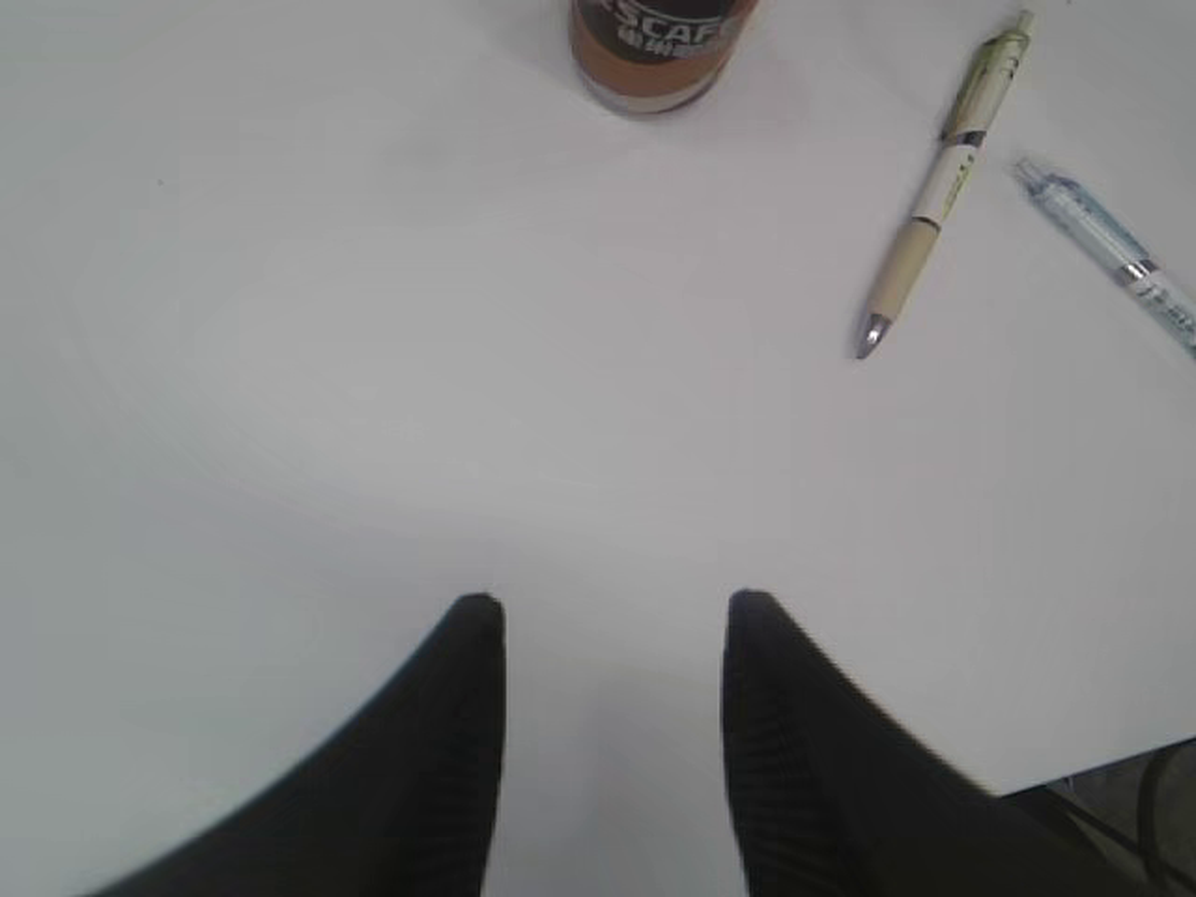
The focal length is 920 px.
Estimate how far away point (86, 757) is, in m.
0.29
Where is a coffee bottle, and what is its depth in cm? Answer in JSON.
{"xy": [649, 55], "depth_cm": 28.5}
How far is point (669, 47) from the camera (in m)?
0.28
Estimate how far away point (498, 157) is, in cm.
32.5
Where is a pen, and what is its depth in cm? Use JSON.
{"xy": [995, 66], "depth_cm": 34.0}
